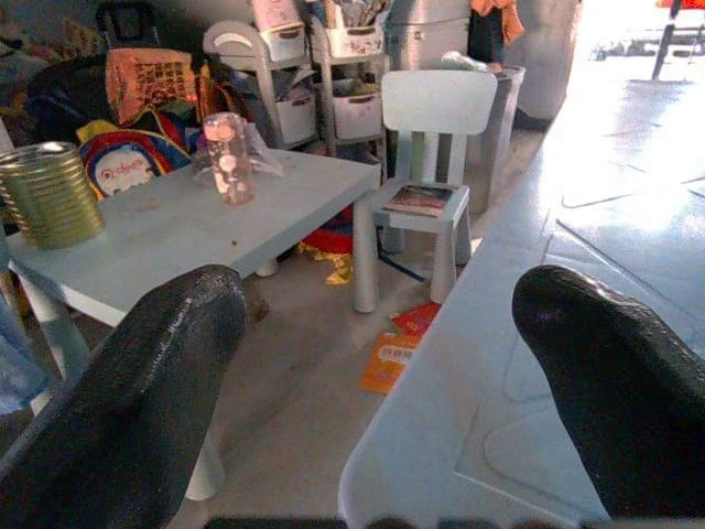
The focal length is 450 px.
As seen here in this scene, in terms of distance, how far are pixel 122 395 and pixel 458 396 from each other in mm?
117

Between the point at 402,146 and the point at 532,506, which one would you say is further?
the point at 402,146

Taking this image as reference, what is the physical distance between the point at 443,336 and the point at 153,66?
1648 millimetres

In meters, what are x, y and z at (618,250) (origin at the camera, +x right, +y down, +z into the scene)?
(0.135, -0.007, 0.229)

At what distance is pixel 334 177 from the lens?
1.072 m

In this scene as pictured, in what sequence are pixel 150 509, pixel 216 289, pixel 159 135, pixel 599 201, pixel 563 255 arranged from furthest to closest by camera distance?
pixel 159 135 > pixel 599 201 > pixel 563 255 > pixel 216 289 > pixel 150 509

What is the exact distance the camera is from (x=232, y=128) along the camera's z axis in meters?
0.900

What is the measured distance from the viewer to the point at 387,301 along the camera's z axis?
1372mm

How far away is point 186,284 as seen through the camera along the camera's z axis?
0.266ft

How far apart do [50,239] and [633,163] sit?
939 millimetres

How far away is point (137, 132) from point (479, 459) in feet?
4.493

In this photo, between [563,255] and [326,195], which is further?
[326,195]

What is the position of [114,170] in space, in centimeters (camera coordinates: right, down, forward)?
(-65.6, -25.5, 121.6)

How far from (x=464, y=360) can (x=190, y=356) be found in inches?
4.55

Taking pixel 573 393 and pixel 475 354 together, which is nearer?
pixel 573 393

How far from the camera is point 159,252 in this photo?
80.9cm

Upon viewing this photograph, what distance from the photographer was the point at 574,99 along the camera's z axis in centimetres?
52.9

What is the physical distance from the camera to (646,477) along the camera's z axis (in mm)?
67

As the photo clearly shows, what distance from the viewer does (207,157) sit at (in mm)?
1185

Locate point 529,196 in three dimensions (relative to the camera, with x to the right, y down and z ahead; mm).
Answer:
(113, -43, 290)

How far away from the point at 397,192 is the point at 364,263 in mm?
264

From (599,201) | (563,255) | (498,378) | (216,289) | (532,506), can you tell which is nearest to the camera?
(216,289)

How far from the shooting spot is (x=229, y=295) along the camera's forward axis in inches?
3.62
